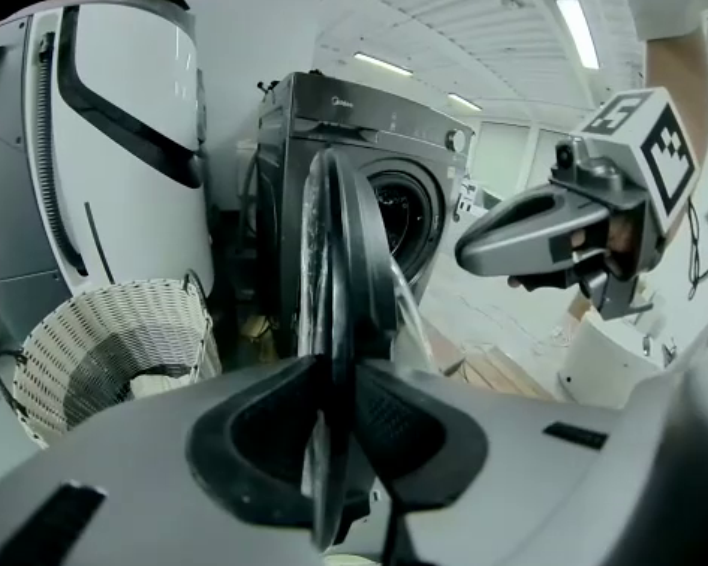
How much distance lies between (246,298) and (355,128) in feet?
2.888

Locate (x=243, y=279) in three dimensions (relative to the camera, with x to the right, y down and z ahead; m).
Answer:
(-0.565, -0.009, 1.076)

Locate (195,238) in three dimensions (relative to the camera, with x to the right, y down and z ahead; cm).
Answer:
(-42.7, -11.0, 51.4)

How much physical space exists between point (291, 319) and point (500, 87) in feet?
16.975

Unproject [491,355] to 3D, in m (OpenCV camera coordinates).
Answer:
(0.842, 0.458, 1.292)

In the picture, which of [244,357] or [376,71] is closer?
[244,357]

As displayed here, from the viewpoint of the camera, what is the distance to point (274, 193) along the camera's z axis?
0.499 metres

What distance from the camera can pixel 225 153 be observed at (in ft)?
4.298

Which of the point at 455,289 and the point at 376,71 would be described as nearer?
the point at 455,289

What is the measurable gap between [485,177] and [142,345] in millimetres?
6560

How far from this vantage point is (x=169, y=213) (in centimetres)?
40.1

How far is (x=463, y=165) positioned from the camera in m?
0.648

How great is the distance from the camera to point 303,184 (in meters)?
0.444

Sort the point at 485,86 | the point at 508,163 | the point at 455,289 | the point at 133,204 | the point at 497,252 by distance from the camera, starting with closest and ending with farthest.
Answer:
the point at 497,252
the point at 133,204
the point at 455,289
the point at 485,86
the point at 508,163

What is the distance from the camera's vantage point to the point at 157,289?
41.2cm

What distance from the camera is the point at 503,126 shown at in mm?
4146

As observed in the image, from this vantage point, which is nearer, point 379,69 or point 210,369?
point 210,369

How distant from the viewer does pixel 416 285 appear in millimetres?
878

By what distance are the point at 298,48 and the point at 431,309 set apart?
2.360 meters

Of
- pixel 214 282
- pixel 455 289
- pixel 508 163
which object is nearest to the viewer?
pixel 214 282

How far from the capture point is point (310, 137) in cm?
39.2

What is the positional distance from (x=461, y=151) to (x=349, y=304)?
73.8 centimetres

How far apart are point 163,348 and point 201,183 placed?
47.4 cm
